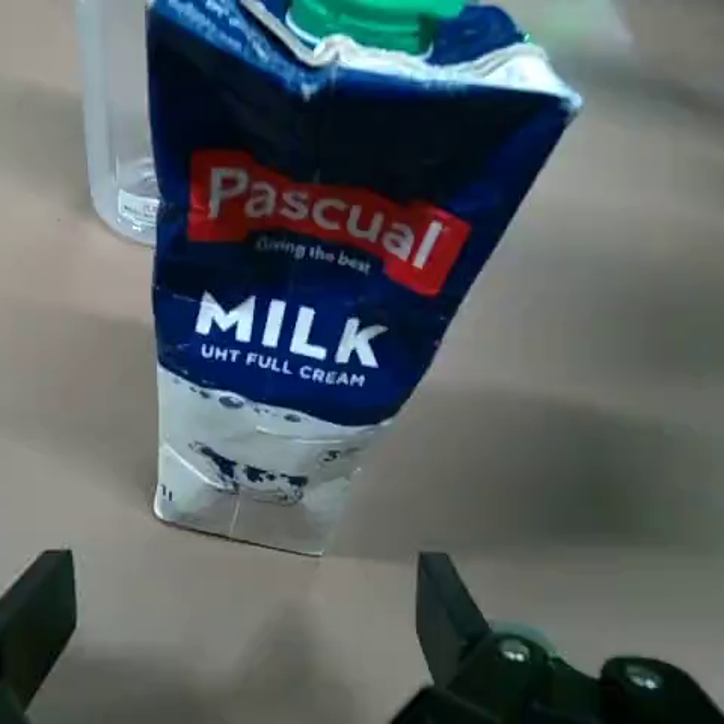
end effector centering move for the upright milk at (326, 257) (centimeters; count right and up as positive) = (+1.9, +7.8)
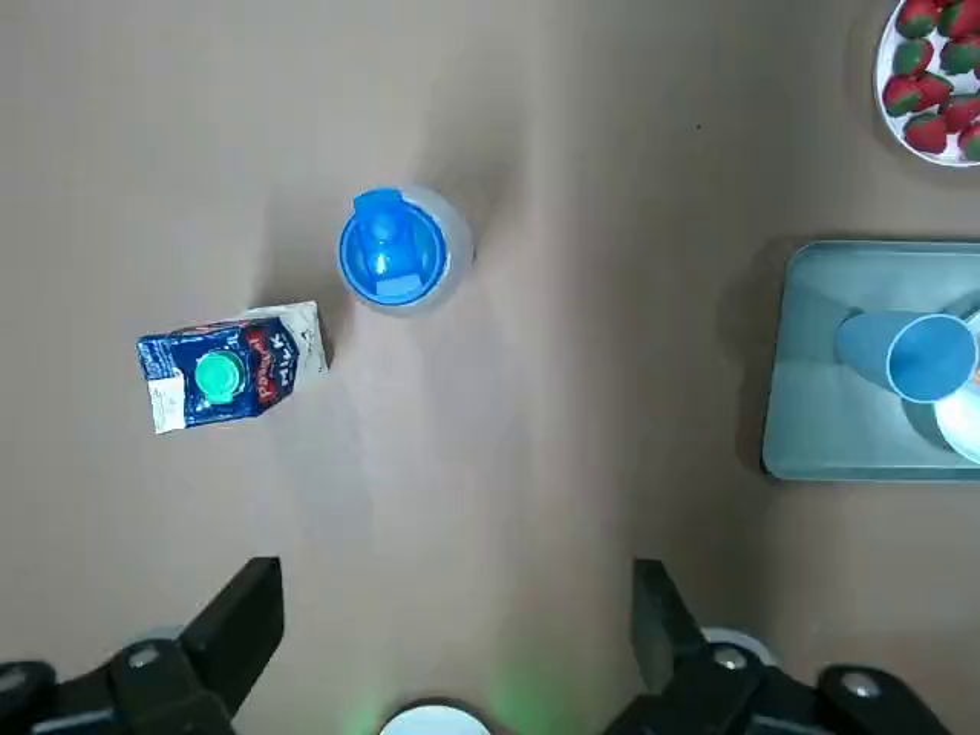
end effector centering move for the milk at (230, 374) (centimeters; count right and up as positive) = (-18.1, +1.8)
